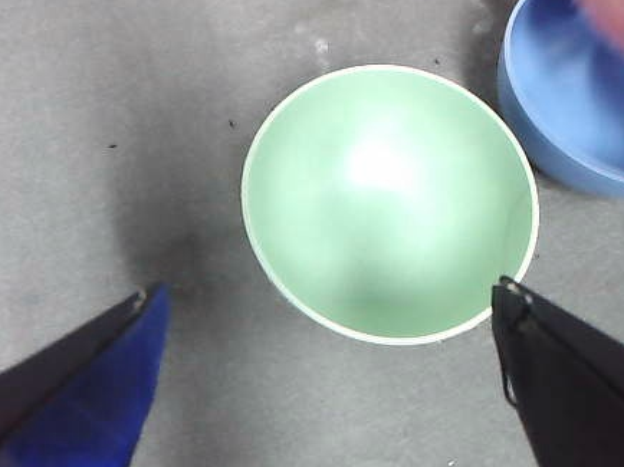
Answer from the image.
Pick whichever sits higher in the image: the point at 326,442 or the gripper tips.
the gripper tips
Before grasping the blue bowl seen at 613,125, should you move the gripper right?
yep
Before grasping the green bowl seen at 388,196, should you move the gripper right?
yep
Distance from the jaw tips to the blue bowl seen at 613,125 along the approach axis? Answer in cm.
29.1 centimetres
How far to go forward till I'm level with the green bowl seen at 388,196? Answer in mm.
249 millimetres
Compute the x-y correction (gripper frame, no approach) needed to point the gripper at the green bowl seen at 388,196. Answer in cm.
right 3.5 centimetres, down 8.2 centimetres
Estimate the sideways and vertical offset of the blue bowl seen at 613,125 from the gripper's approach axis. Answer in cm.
right 18.1 centimetres, down 5.0 centimetres
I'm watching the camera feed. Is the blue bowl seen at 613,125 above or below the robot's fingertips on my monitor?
above
